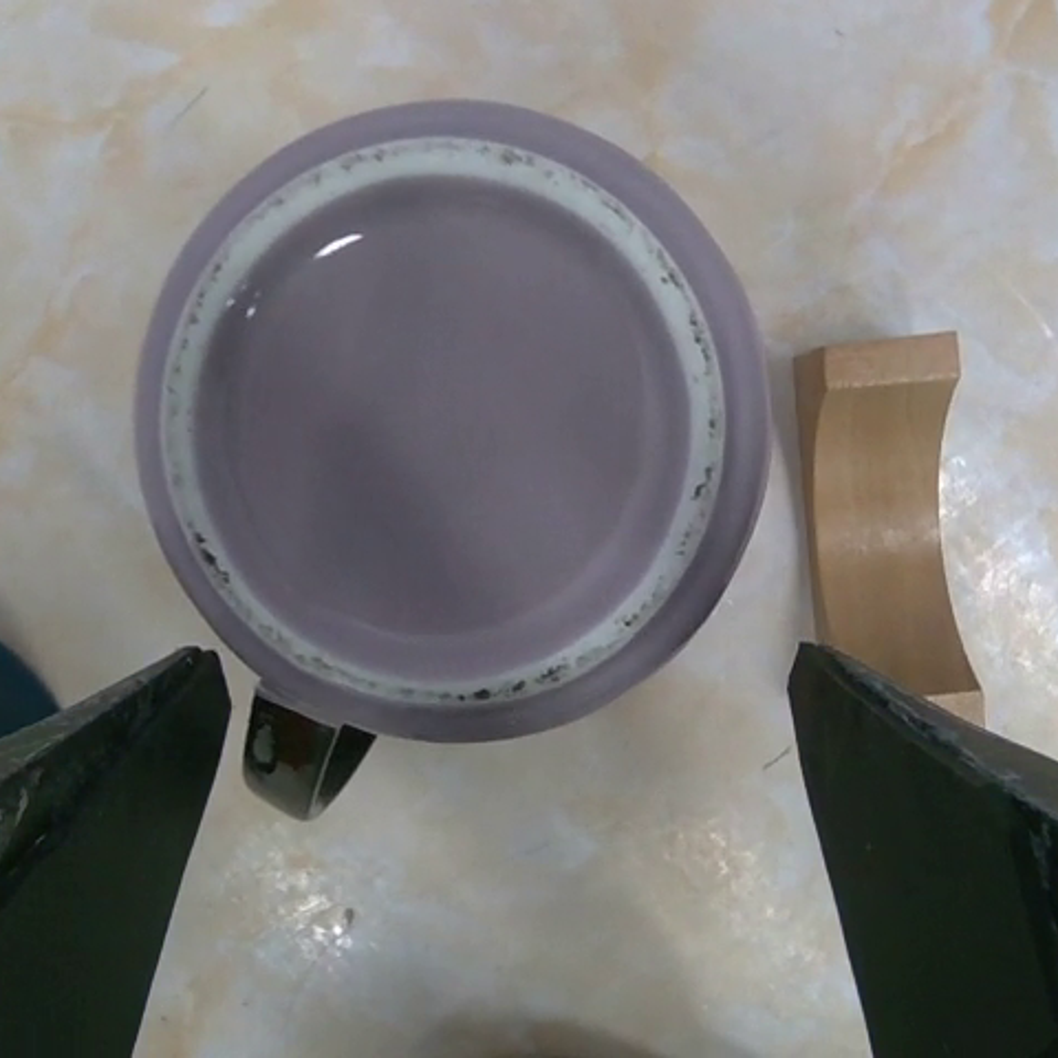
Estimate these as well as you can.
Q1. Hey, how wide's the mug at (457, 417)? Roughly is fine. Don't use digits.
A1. Eight centimetres.

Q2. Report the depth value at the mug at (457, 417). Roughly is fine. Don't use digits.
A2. Twelve centimetres.

